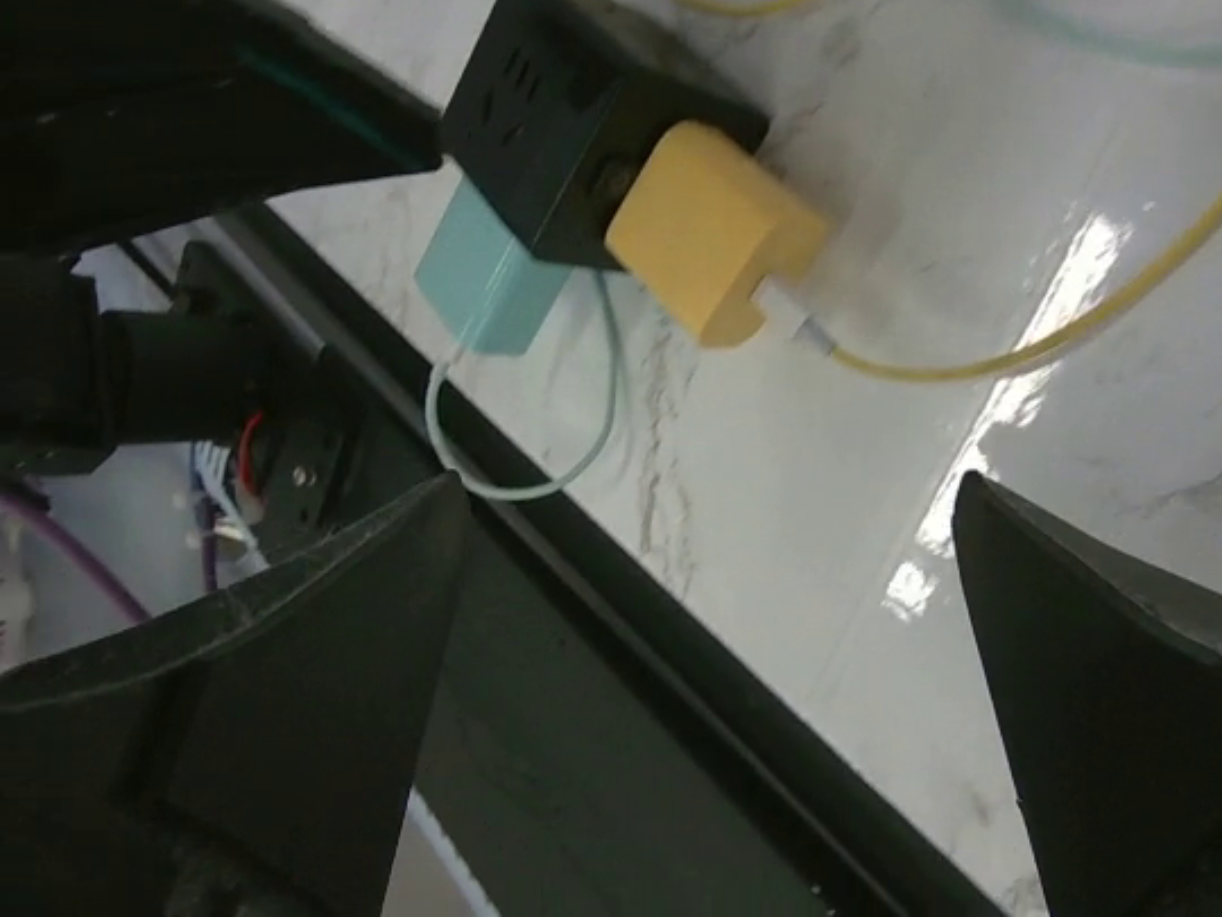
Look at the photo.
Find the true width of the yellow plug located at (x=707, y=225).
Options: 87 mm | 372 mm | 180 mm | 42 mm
42 mm
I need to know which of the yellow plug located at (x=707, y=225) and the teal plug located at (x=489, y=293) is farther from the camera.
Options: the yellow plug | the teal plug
the teal plug
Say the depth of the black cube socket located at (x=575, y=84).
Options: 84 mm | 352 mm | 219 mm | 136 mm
219 mm
